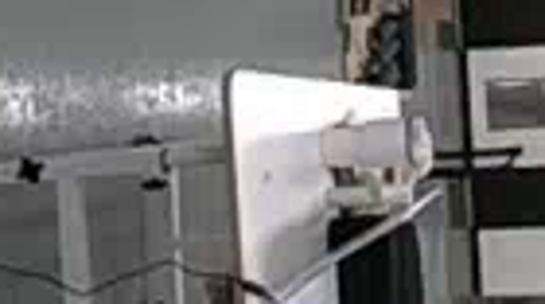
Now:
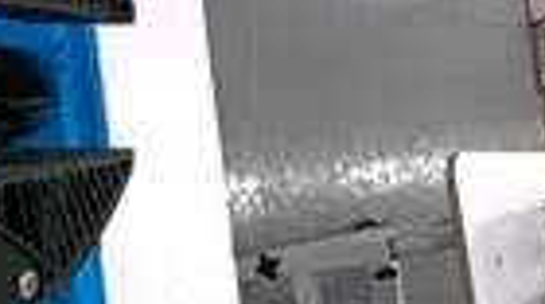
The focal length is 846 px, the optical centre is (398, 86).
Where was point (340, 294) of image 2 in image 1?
[111, 206]
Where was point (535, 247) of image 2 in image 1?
[306, 169]
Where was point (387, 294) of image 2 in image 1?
[159, 209]
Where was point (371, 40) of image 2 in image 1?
out of view
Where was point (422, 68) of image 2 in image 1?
out of view
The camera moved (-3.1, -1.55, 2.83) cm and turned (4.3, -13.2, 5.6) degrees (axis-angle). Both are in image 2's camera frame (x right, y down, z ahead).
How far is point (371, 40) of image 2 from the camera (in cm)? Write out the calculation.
In image 1: out of view, so can't triangulate
Depth ≈ 271.2 cm
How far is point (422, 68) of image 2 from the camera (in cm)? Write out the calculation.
In image 1: out of view, so can't triangulate
Depth ≈ 309.2 cm
